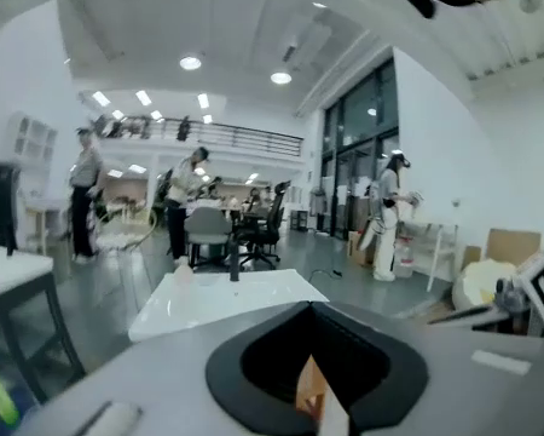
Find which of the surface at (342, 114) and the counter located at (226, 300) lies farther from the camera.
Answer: the surface at (342, 114)
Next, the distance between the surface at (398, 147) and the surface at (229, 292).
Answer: 387 cm
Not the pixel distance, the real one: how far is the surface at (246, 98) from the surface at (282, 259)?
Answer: 603 cm
